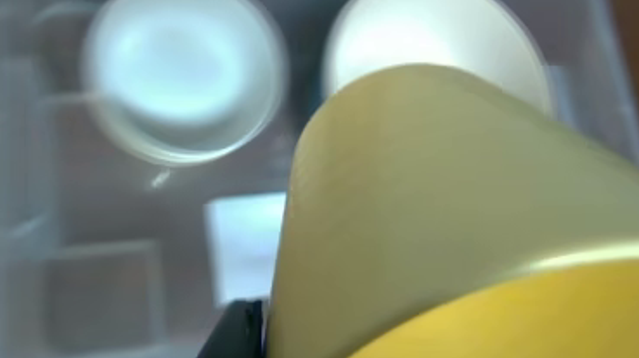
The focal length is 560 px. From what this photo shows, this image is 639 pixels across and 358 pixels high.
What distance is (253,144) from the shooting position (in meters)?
0.417

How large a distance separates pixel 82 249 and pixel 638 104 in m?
0.537

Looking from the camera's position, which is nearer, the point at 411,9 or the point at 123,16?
the point at 123,16

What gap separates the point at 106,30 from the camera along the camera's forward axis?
1.078 feet

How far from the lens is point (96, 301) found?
357mm

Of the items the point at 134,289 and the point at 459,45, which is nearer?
the point at 134,289

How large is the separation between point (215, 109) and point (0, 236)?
17.7cm

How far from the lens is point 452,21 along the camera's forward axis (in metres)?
0.412

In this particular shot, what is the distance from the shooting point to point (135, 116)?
1.163ft

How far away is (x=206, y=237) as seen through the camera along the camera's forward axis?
392mm

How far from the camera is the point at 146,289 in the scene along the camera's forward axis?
0.370 m

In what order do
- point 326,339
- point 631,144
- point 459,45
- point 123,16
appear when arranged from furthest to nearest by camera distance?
point 459,45, point 631,144, point 123,16, point 326,339

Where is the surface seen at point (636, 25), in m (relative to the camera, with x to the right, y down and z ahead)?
(0.330, -0.163, 0.614)

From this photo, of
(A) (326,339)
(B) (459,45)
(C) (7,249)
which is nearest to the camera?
(A) (326,339)

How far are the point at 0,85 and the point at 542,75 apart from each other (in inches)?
13.59

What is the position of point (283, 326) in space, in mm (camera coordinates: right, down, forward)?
(-5, 20, 79)

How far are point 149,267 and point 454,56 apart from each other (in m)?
0.271

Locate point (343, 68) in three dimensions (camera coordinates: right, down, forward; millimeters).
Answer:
(15, -74, 374)

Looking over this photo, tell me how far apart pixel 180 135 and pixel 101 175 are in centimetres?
6.5

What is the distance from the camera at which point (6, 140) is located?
0.240 meters

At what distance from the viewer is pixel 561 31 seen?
1.354ft

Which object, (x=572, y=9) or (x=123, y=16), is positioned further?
(x=572, y=9)

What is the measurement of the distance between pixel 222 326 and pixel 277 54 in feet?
0.985
